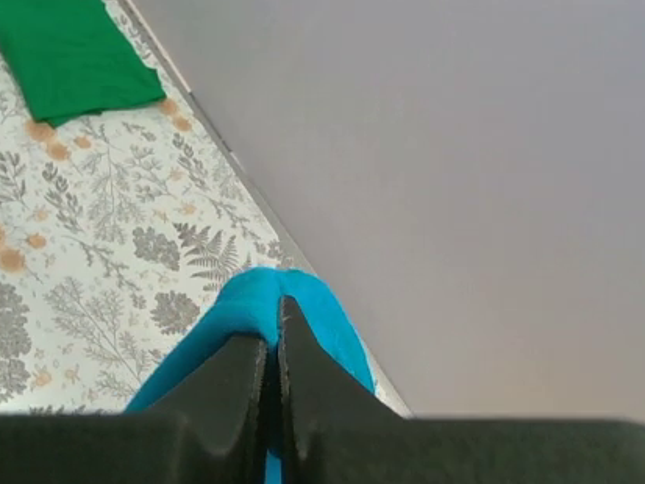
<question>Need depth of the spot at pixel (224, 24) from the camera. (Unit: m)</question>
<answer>The camera sees the spot at pixel (224, 24) at a depth of 0.888 m.</answer>
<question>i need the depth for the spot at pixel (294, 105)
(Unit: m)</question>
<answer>The z-distance from the camera to the spot at pixel (294, 105) is 0.841 m.</answer>
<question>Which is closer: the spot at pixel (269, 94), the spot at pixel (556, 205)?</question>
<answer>Between the spot at pixel (269, 94) and the spot at pixel (556, 205), the lens is nearest to the spot at pixel (556, 205).</answer>
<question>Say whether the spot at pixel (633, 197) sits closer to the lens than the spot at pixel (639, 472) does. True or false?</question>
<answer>false</answer>
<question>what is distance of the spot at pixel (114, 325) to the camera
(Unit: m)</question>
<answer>The spot at pixel (114, 325) appears at a camera distance of 0.679 m.</answer>
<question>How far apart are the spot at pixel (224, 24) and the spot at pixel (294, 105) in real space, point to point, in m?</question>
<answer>The direct distance between the spot at pixel (224, 24) and the spot at pixel (294, 105) works out to 0.176 m.</answer>
